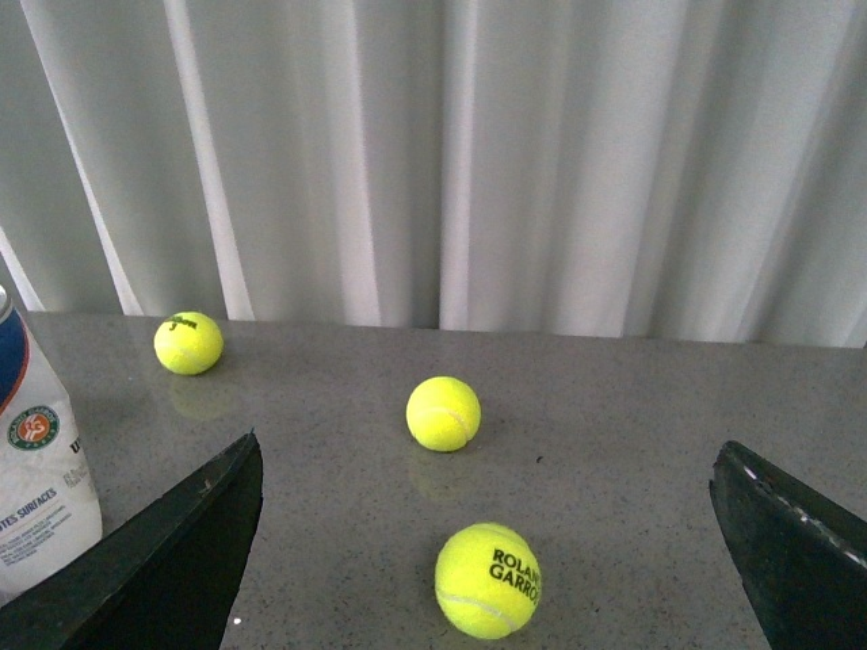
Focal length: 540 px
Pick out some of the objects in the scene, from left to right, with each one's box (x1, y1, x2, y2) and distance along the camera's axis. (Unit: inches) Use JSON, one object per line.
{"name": "tennis ball can", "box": [0, 287, 103, 607], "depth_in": 13.3}
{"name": "yellow tennis ball", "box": [154, 311, 224, 375], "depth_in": 22.2}
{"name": "yellow tennis ball", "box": [406, 376, 481, 452], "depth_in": 18.3}
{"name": "yellow tennis ball", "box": [435, 523, 542, 639], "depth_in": 12.5}

